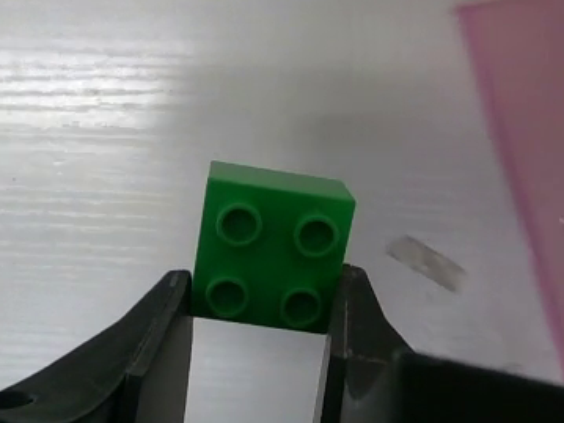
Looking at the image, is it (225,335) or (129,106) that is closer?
(129,106)

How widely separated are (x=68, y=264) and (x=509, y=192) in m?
0.155

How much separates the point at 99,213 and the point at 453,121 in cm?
12.3

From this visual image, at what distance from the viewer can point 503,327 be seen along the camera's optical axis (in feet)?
0.754

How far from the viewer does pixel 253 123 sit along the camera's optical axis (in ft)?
0.672

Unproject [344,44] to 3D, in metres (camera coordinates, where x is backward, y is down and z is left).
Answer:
(-0.201, -0.054, -0.020)

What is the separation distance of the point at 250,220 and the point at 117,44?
9.8 cm

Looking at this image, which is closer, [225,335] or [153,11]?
[153,11]

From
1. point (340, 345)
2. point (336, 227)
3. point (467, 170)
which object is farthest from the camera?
point (467, 170)

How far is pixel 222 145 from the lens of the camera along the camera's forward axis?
0.206 meters

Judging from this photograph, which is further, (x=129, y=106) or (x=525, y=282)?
(x=525, y=282)

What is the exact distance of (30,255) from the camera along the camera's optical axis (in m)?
0.210

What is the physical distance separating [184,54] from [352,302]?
11.3cm

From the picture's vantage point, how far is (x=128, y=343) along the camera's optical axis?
0.097 metres

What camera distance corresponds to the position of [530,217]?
0.692 ft

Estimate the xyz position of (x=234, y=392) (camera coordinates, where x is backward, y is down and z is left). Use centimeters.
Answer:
(-22.9, 6.8, 1.8)

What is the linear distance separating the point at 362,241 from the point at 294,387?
61 mm

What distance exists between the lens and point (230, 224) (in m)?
0.129

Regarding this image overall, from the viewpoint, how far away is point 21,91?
196 millimetres

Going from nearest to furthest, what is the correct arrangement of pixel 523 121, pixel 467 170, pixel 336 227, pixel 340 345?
pixel 340 345 < pixel 336 227 < pixel 523 121 < pixel 467 170

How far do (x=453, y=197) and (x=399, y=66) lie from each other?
4.9 cm

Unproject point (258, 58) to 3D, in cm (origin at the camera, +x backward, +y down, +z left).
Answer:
(-20.0, -4.9, 0.8)

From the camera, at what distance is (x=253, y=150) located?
207mm
